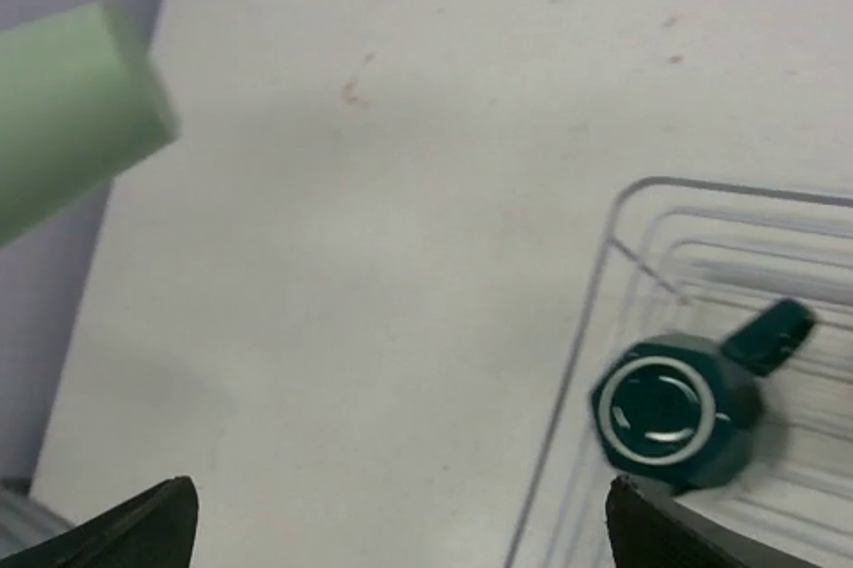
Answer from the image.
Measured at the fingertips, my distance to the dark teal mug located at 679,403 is 188 mm.
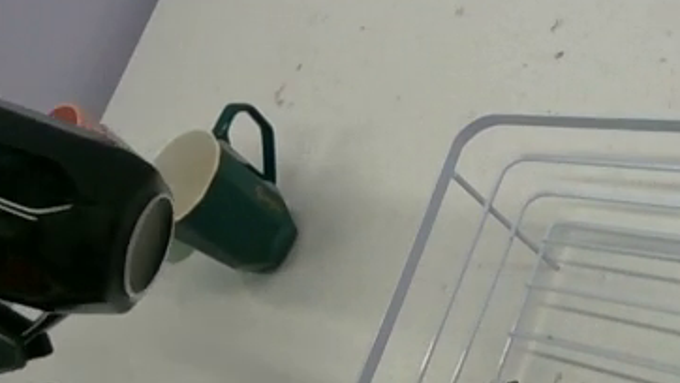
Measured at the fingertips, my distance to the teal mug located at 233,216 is 396 mm.
